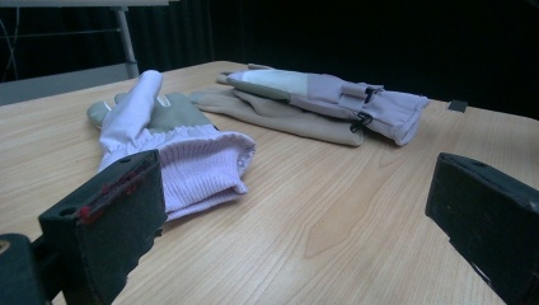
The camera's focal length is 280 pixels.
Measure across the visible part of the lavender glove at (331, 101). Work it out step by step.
Physical span ≈ 23.3 cm
Edge pixels: (227, 77), (418, 122)
Apparent span = √((418 − 227)² + (122 − 77)²) = 196 px
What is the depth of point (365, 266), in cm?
15.8
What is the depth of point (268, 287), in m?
0.14
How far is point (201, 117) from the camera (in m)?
0.29
